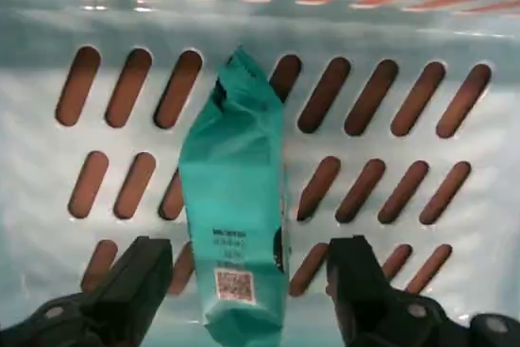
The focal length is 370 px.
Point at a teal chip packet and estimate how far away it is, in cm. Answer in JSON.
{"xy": [231, 153], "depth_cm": 12.5}
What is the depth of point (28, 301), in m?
0.188
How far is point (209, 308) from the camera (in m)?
0.144
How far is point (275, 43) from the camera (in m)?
0.159
